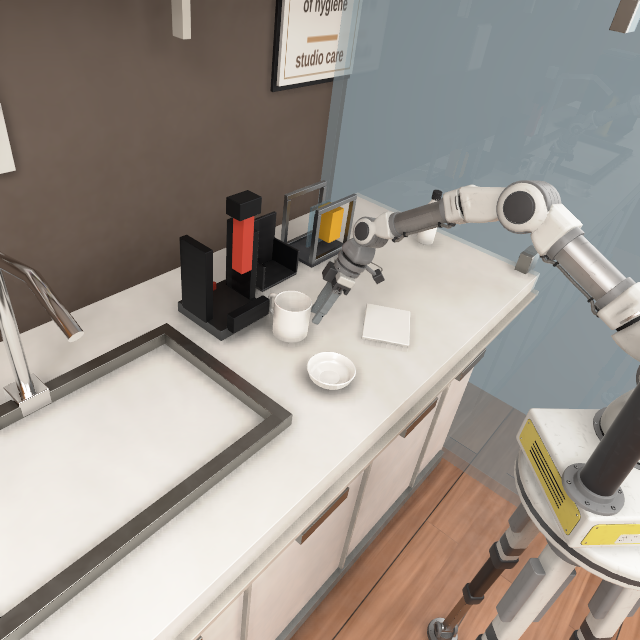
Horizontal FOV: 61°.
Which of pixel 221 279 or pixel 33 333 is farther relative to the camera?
pixel 221 279

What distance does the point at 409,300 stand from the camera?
4.973 ft

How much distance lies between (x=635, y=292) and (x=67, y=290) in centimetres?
135.4

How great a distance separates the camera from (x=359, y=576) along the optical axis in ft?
6.089

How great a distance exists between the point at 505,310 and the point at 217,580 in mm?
1111

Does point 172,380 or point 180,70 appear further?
point 180,70

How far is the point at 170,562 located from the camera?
2.771 feet

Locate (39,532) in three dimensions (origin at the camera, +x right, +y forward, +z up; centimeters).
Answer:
(-44.6, 85.8, -33.8)

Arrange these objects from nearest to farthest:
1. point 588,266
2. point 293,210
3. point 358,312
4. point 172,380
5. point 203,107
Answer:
point 588,266
point 172,380
point 358,312
point 203,107
point 293,210

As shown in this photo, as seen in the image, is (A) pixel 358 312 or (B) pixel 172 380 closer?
(B) pixel 172 380

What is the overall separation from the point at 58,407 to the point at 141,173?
0.725m

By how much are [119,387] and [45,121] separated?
2.095 ft

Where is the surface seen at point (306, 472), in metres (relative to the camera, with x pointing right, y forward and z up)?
(-0.025, 1.010, -0.286)

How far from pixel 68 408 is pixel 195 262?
1.312ft

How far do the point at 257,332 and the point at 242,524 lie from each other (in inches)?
20.41

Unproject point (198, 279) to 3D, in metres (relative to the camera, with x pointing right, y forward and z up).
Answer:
(-0.277, 1.228, 0.092)

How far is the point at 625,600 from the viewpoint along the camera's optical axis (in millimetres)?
1051

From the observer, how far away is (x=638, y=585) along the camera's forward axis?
0.844 metres

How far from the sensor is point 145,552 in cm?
85.2

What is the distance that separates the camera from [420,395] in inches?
50.19

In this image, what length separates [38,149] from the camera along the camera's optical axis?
1249 millimetres

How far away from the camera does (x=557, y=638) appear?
1770 millimetres

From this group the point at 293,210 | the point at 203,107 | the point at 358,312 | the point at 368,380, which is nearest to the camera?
the point at 368,380
